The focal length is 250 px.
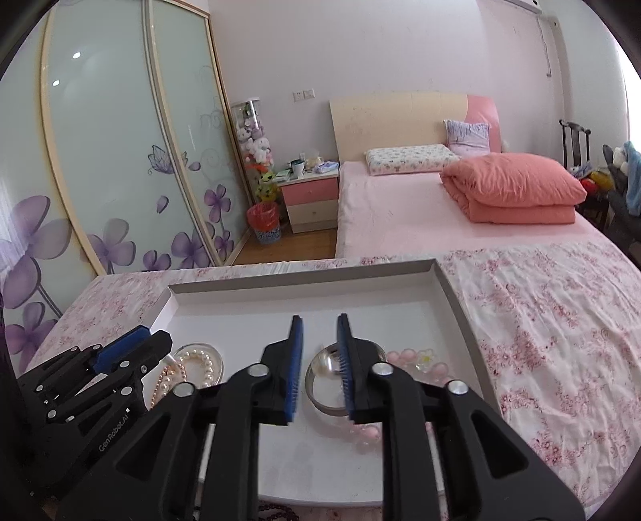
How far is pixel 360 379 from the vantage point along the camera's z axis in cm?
7.4

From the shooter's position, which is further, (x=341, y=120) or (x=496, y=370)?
(x=341, y=120)

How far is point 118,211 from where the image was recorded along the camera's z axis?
84.6 centimetres

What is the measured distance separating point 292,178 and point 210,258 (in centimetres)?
85.4

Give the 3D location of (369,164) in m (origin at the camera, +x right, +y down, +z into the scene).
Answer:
(0.341, -0.666, 1.612)

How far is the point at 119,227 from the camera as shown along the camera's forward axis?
33.69 inches

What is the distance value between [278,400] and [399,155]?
175.5cm

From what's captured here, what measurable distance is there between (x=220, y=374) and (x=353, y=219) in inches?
38.42

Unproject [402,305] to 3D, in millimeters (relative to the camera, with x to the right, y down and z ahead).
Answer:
(80, 44, 229)

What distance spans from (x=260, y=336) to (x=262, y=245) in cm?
179.0

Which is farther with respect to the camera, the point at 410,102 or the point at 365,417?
the point at 410,102

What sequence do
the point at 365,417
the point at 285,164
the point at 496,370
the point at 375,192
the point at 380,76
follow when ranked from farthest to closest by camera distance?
the point at 285,164 > the point at 380,76 > the point at 375,192 > the point at 496,370 > the point at 365,417

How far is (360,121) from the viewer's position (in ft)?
5.622

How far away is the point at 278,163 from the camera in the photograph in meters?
2.043

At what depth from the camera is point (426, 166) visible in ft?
4.709

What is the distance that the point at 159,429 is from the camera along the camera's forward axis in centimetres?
4.8

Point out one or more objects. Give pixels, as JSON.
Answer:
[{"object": "floral cloth", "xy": [540, 320]}, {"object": "silver bangle", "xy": [320, 384]}, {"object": "dark bead bracelet", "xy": [281, 510]}, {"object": "pink bead bracelet", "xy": [412, 356]}]

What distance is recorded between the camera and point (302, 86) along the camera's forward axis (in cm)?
164.9
